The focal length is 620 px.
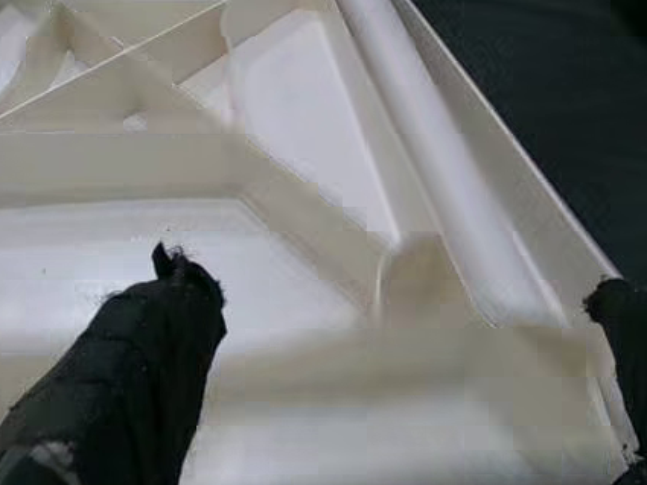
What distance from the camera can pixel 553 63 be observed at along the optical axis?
39.3 cm

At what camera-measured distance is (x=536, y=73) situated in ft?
1.233

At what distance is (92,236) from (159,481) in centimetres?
15.1

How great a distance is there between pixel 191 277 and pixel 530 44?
38.3 centimetres

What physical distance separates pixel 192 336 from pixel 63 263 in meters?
0.126

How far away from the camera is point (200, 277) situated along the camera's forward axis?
0.101 m

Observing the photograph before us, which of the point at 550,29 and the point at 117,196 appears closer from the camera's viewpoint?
the point at 117,196

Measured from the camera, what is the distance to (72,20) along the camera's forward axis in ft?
1.108

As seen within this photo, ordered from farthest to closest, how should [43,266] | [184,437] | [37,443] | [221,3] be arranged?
[221,3]
[43,266]
[184,437]
[37,443]

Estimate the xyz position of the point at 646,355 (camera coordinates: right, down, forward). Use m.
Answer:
(0.045, 0.016, 0.083)

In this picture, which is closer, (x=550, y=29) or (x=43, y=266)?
(x=43, y=266)

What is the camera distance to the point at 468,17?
0.444 m

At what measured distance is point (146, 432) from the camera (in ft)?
0.244

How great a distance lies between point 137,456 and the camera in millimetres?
72

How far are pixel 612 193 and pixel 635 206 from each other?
0.011m

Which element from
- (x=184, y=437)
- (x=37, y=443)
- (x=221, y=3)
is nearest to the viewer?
(x=37, y=443)

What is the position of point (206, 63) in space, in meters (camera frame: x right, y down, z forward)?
(-0.065, -0.100, 0.346)

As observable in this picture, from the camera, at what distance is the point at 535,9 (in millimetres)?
474

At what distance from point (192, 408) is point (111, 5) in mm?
315

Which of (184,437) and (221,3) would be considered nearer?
(184,437)

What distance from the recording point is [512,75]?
0.368m

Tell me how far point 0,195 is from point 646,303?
22.1 centimetres

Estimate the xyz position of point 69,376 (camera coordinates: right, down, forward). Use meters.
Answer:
(-0.027, 0.014, 0.070)
